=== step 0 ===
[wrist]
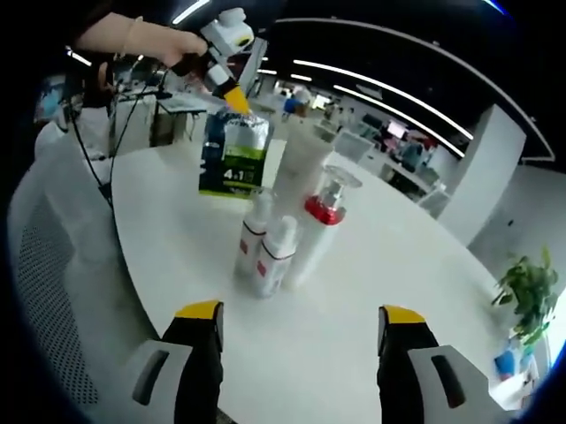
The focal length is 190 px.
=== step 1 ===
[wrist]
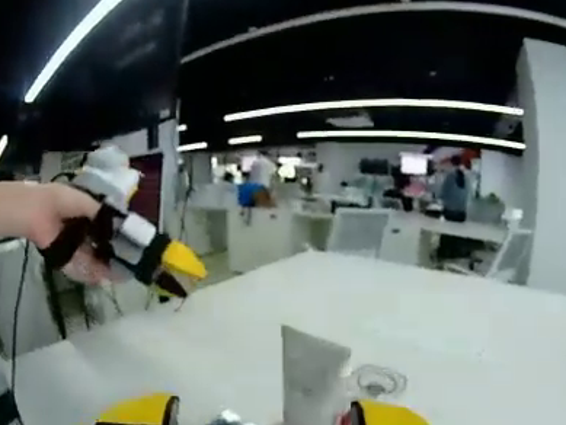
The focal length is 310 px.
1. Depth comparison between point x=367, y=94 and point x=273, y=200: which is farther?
point x=367, y=94
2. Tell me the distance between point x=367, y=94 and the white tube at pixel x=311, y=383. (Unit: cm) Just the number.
497.2
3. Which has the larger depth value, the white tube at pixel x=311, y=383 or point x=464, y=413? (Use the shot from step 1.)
point x=464, y=413
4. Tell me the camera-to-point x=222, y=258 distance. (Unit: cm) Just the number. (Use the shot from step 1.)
377.9
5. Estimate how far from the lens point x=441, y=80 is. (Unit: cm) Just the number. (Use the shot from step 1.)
370.9
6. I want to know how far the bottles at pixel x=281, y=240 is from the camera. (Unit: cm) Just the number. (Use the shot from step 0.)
17.0
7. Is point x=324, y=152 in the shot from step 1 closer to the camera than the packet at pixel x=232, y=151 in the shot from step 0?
nope
